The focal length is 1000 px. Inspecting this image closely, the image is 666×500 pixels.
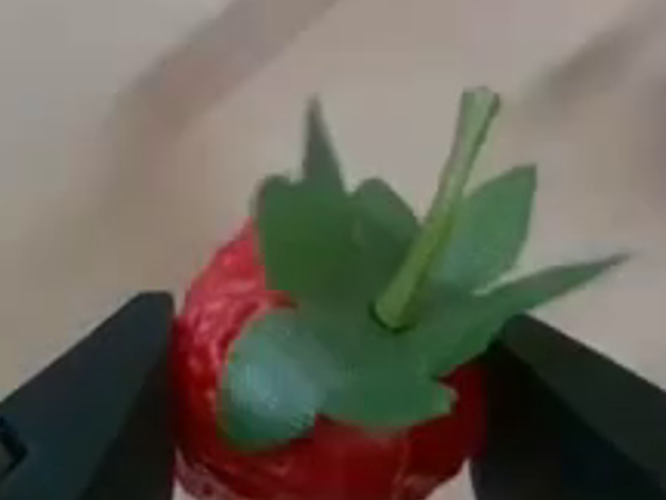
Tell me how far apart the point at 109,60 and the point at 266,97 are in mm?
27

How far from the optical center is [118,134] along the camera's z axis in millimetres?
159

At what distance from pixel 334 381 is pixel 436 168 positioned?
93 mm

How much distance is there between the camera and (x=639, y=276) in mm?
185

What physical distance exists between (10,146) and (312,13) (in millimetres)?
54

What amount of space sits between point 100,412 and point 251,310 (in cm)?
1.9

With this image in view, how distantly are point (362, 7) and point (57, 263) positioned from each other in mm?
66

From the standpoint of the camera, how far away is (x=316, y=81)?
0.546ft

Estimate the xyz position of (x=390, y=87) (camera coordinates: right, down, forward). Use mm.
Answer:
(9, -28, 170)

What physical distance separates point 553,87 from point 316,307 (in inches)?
4.05

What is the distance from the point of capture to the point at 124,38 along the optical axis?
15.7cm

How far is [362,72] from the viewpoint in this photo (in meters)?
0.168

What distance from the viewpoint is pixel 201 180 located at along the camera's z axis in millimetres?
163

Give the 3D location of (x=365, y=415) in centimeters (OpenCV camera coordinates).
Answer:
(0.2, 1.4, 8.6)

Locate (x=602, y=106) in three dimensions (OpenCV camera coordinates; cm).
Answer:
(4.7, -2.6, 18.0)

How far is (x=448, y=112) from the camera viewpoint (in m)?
0.173

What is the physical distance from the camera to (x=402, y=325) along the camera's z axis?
8.8 centimetres

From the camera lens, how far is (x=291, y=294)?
8.9 centimetres
